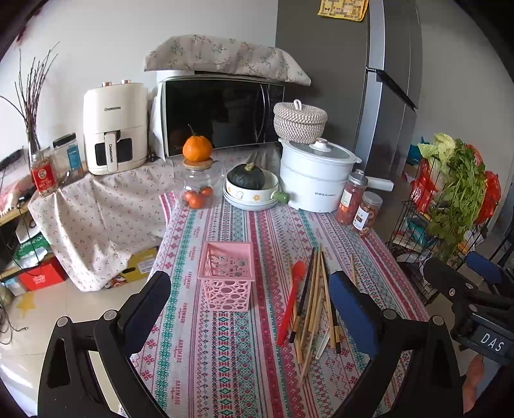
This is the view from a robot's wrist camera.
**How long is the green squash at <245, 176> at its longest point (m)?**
about 0.107 m

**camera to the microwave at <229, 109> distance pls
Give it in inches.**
about 23.5 in

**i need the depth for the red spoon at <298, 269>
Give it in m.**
about 0.399 m

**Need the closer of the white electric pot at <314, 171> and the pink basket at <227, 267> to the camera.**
the pink basket

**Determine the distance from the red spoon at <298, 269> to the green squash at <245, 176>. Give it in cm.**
about 28.4 cm

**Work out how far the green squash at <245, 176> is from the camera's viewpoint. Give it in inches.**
about 21.0 in

